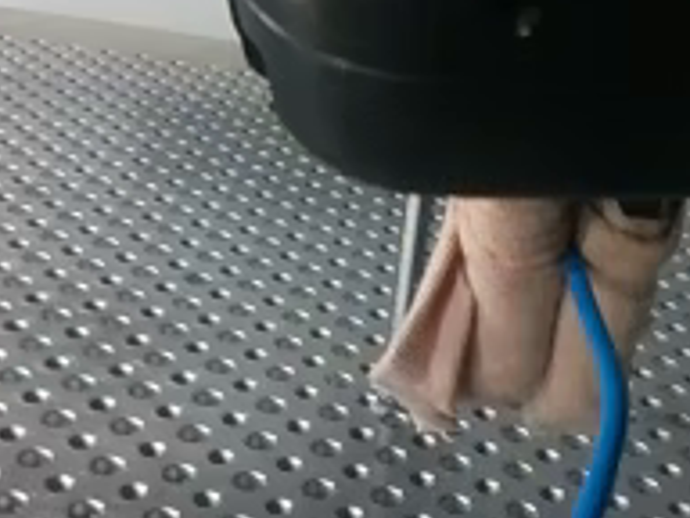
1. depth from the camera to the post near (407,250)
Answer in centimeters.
34.7 cm
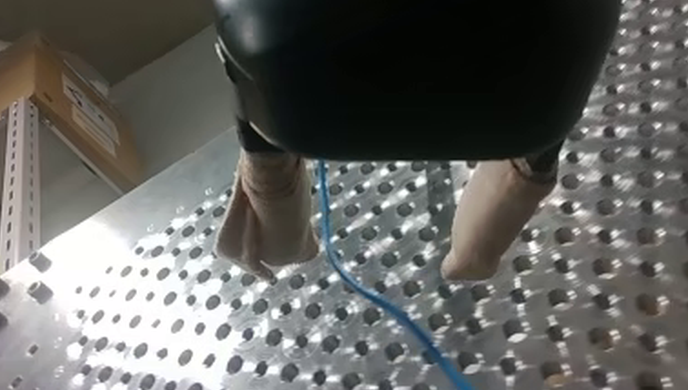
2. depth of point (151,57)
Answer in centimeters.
233.7 cm
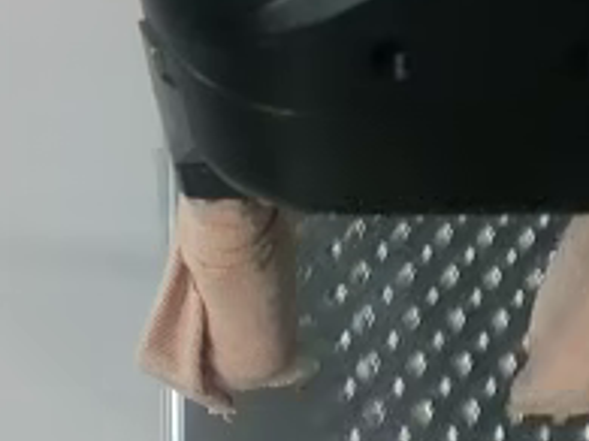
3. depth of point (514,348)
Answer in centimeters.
37.7 cm
